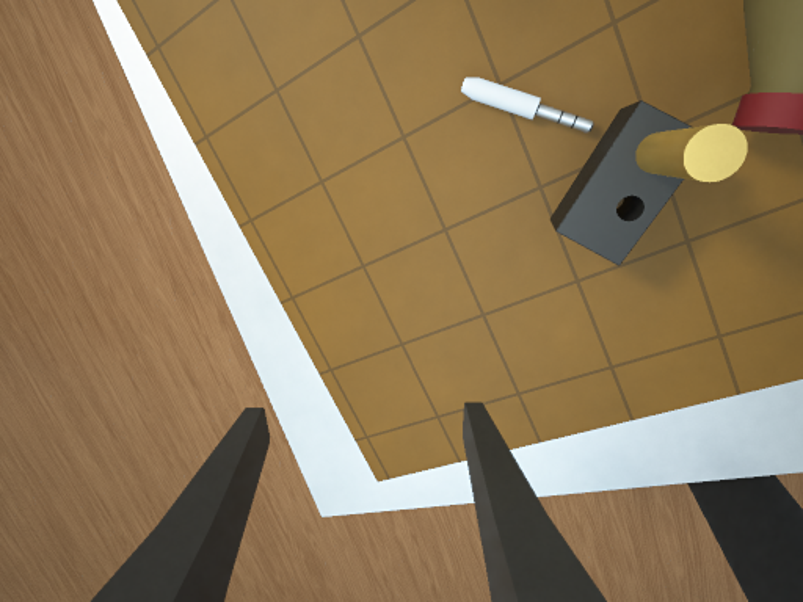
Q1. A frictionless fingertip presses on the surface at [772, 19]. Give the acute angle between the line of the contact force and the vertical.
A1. 63 degrees

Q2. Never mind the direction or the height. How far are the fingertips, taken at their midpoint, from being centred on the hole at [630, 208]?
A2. 0.106 m

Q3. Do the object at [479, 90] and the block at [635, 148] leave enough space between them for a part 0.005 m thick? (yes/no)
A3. yes

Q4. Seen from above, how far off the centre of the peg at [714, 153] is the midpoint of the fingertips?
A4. 0.126 m

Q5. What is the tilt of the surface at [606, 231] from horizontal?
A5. 0 degrees

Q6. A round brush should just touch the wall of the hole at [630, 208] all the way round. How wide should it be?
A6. 0.012 m

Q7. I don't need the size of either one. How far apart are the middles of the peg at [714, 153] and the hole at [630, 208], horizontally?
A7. 0.025 m

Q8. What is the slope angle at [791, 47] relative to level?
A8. 41 degrees

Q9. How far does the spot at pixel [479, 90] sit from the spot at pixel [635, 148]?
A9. 0.084 m

